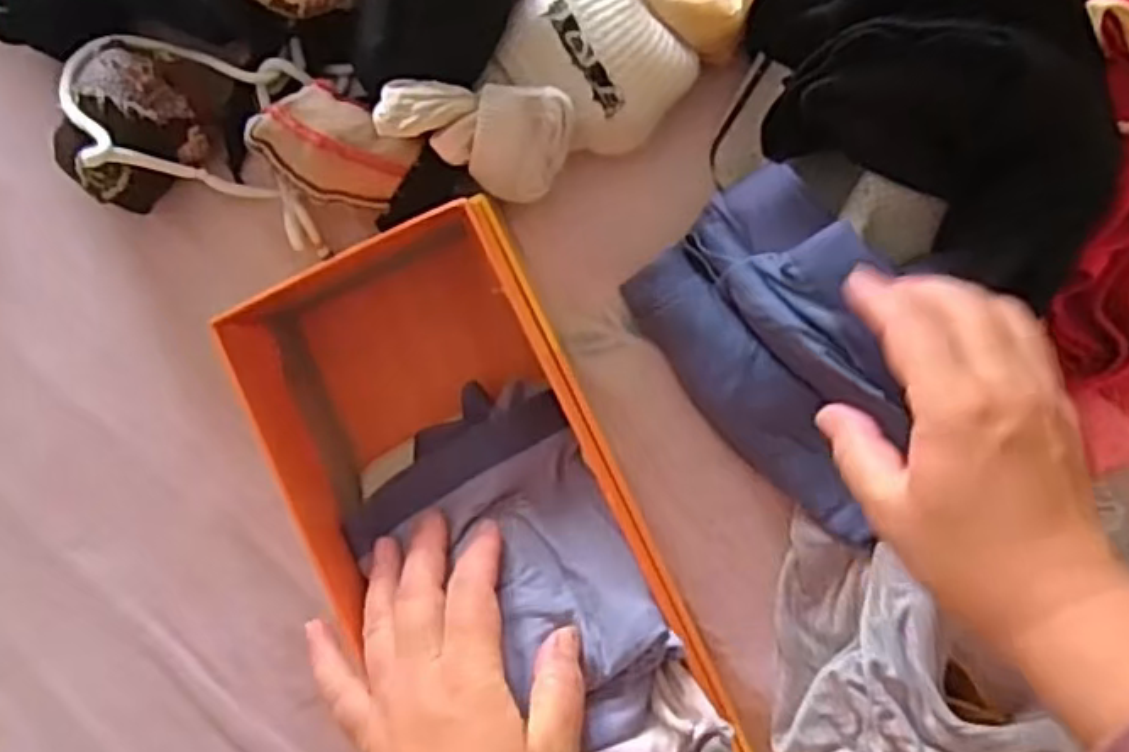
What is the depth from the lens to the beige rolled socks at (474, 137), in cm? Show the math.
Edge pixels: (371, 117), (574, 130)
True size across the line of sight ≈ 10.1 cm
Size in the image = sqrt((574 - 371)^2 + (130 - 117)^2) = 203 px
Focal length ≈ 960 px
Depth = focal length * true size / size in the image = 960 * 10.1 / 203 = 47.8 cm
